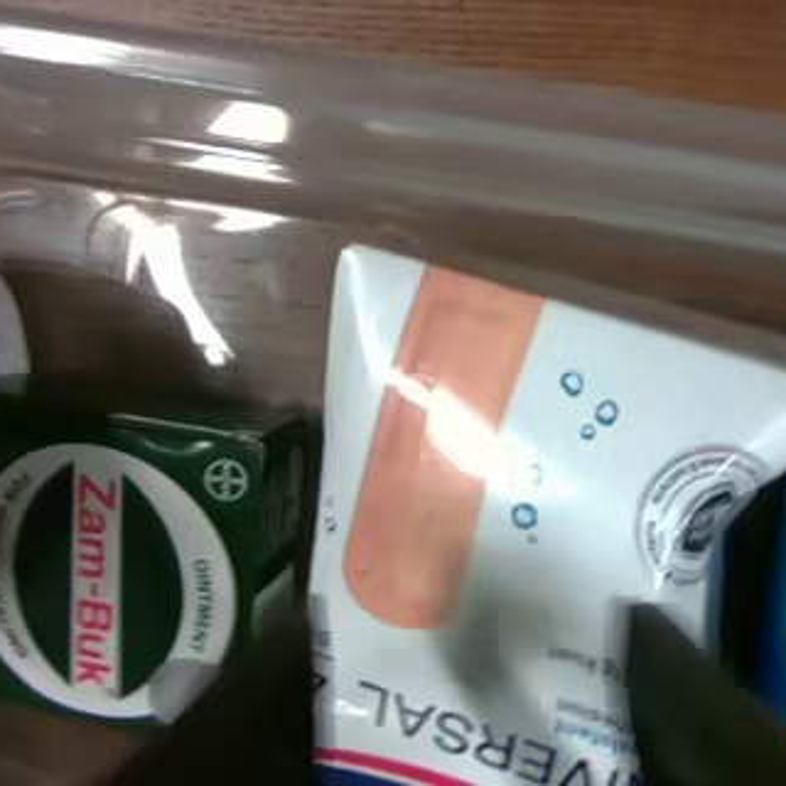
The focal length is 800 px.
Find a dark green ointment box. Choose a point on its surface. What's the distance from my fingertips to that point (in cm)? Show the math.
Where the fingertips would meet: pixel (489, 633), depth ≈ 9.5 cm
Dark green ointment box: pixel (131, 499), depth ≈ 14.7 cm
Forward = object depth − fingertip depth = 14.7 − 9.5 = 5.2 cm
Right of the fingertips ≈ -6.7 cm
Down from the fingertips ≈ -0.5 cm
Straight-line distance = √(forward² + right² + down²) = √(5.2² + (-6.7)² + (-0.5)²) = 8.5 cm
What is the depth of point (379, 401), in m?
0.119
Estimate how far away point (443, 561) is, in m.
0.116
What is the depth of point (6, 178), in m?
0.184
